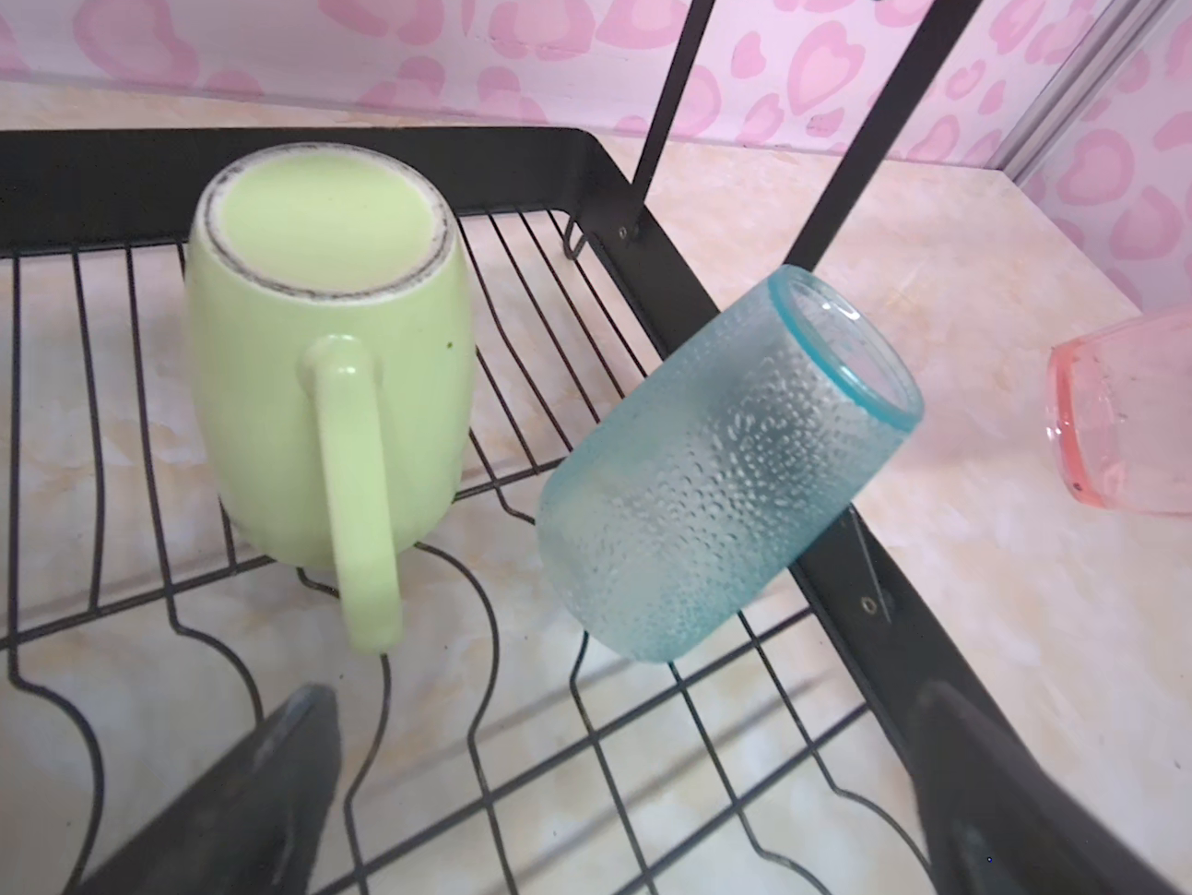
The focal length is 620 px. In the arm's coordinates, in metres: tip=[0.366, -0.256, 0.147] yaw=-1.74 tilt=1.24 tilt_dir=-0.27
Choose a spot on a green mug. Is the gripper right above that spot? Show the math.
Green mug: pixel (331, 339)
Where the gripper would land: (484, 860)
Offset right in the image ≈ -0.062 m
Offset up in the image ≈ 0.074 m
Image right, in the arm's axes = (cos(yaw), sin(yaw)) = (cos(-1.74), sin(-1.74)) = (-0.168, -0.986)
Image up, in the arm's axes = (-sin(yaw), cos(yaw)) = (0.986, -0.168)
Move = offset right × image right + offset up × image up = -0.062 × (-0.168, -0.986) + 0.074 × (0.986, -0.168) = (0.083, 0.049) m
Goal = tip + move = (0.366, -0.256) + (0.083, 0.049) = (0.449, -0.207) m
Length of the move = √(0.083² + 0.049²) = 0.096 m
Lined up (within 0.02 m)? 0.096 ≥ 0.02, so no
